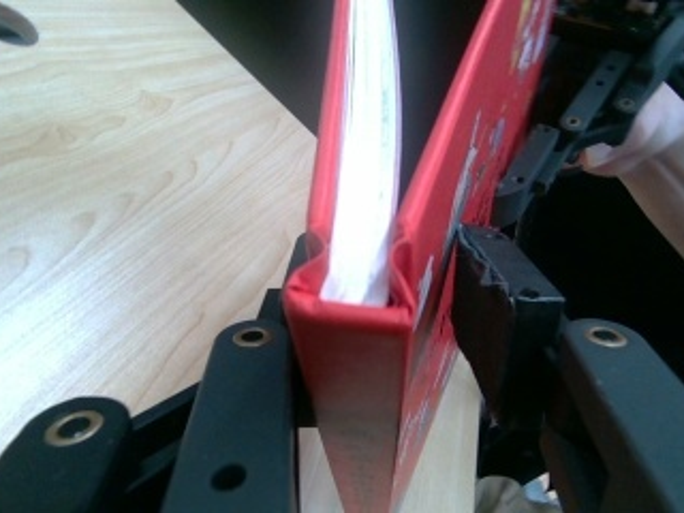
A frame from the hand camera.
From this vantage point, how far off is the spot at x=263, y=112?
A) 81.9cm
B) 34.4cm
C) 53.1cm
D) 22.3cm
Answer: C) 53.1cm
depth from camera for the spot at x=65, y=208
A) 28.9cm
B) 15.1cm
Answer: A) 28.9cm
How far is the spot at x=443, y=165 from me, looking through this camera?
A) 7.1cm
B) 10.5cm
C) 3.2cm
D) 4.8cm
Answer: A) 7.1cm
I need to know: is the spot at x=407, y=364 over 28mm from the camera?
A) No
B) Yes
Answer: B) Yes
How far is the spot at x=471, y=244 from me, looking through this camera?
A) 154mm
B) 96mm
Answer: B) 96mm
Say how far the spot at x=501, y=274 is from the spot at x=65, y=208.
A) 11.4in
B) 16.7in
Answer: A) 11.4in
